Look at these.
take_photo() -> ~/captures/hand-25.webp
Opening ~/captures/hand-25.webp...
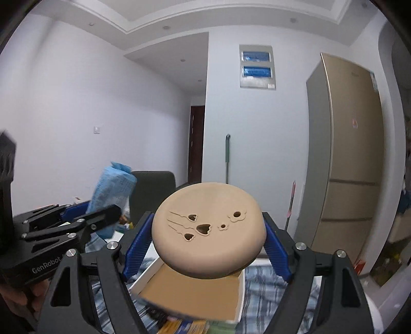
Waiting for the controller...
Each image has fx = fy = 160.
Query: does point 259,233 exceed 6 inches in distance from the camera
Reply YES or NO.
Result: NO
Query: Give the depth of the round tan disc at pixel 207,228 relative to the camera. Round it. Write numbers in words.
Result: Four inches
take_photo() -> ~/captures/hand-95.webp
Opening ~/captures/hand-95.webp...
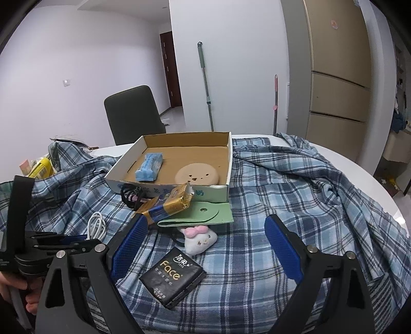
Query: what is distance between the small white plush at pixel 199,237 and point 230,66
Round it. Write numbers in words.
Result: Fifty-two inches
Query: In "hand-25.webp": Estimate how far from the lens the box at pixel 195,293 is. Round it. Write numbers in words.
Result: Twelve inches
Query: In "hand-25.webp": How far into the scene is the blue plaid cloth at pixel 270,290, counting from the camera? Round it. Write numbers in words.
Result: Eleven inches
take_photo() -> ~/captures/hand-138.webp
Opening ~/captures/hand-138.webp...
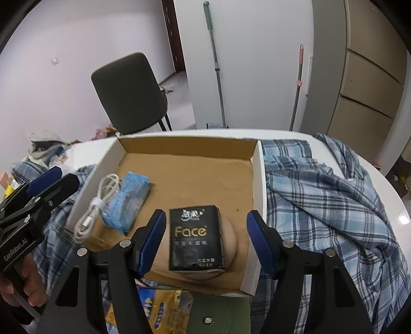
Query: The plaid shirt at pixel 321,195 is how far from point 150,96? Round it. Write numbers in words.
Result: Forty inches
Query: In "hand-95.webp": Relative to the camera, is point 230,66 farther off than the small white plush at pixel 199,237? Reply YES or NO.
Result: YES
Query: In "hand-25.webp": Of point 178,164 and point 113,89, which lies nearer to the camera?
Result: Point 113,89
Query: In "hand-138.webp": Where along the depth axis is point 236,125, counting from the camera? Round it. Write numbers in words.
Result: Fifty-three inches
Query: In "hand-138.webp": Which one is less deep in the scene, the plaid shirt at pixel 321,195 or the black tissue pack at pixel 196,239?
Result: The black tissue pack
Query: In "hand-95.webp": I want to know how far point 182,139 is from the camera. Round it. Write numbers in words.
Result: Sixteen inches
